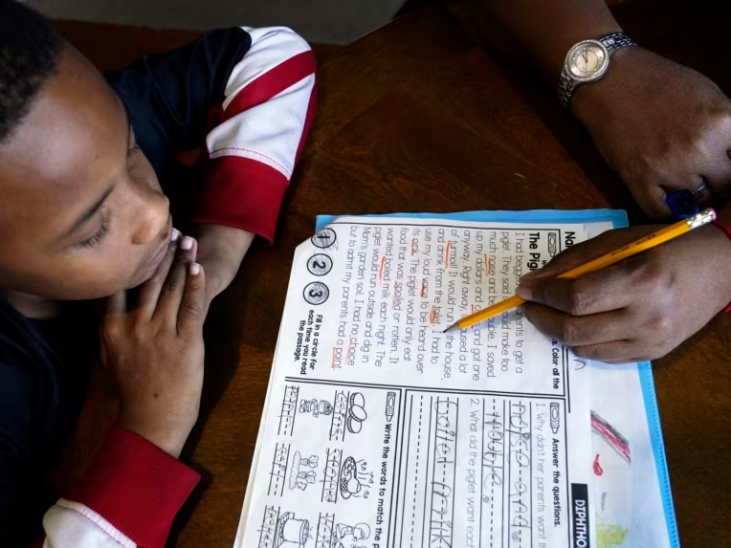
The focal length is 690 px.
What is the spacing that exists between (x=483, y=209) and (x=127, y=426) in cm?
38

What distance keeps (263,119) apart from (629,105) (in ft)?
1.17

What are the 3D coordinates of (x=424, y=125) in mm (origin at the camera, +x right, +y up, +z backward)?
(60, 151, -704)

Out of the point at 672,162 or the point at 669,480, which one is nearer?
the point at 669,480

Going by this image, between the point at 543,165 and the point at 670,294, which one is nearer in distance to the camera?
the point at 670,294

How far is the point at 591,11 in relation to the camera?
2.25ft

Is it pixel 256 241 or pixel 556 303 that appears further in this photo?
pixel 256 241

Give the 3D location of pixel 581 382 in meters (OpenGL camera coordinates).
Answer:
(0.18, -0.09, -0.57)

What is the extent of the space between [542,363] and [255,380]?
9.6 inches

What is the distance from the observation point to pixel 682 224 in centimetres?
52

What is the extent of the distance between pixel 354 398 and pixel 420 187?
0.22 meters

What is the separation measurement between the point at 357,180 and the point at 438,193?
0.27ft

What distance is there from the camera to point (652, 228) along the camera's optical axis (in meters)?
0.57

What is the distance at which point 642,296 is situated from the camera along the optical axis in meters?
0.55

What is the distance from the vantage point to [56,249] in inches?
19.7

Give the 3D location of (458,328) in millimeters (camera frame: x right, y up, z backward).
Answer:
(81, -47, -602)

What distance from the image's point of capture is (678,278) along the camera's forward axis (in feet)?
1.81

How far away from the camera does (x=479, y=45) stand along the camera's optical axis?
738mm

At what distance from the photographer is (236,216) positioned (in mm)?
670

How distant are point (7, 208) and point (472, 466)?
0.39 metres

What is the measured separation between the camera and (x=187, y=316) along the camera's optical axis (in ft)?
2.01
